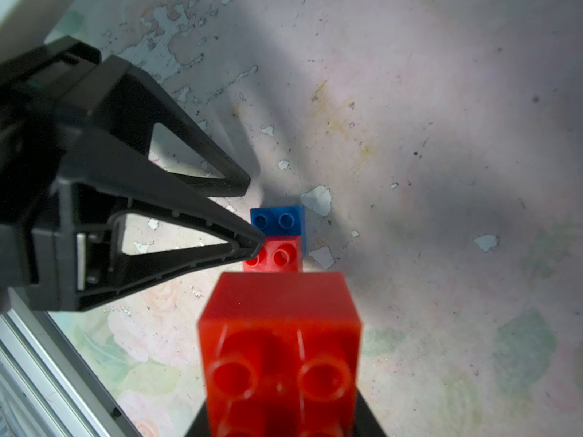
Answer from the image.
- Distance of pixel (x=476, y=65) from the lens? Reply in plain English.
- Roughly 14.5 cm.
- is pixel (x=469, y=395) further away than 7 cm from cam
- Yes
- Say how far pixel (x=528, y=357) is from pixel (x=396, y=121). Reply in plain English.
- Estimated: 15.2 cm.
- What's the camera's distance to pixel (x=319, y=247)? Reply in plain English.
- It's 16.6 cm away.
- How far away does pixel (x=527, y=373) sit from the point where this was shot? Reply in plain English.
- Around 15.4 cm.
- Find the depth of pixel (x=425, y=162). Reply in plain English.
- About 15.2 cm from the camera.
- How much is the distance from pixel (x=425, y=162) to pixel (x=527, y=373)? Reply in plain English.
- Close to 13.2 cm.
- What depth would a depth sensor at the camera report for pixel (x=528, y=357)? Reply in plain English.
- 15.3 cm or so.
